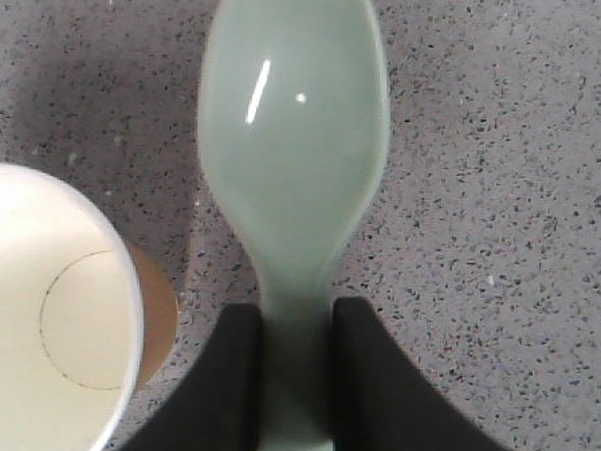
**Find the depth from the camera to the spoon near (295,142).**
approximately 12.9 cm

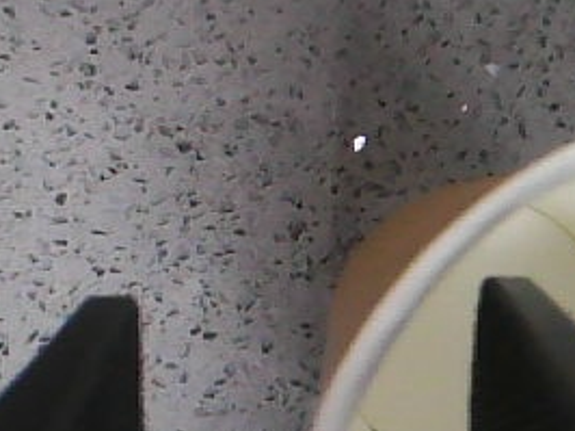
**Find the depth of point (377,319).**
approximately 10.4 cm

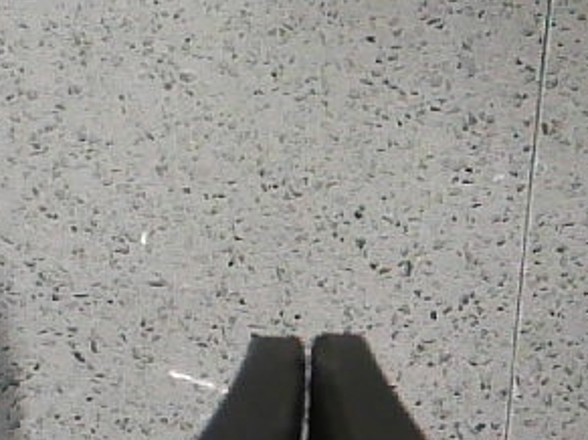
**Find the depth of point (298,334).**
approximately 28.7 cm

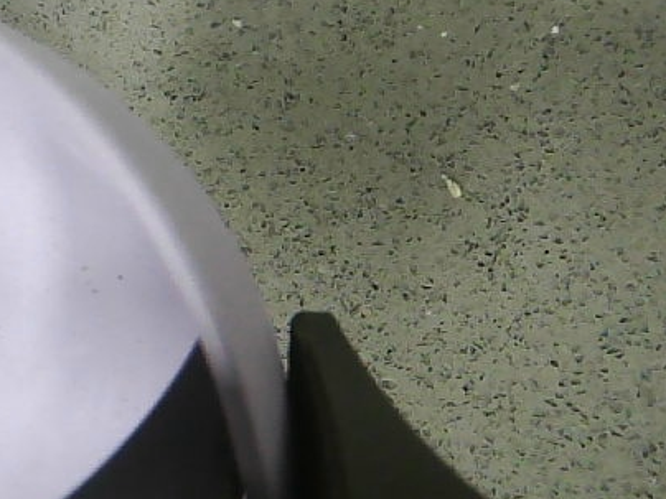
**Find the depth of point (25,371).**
approximately 14.7 cm

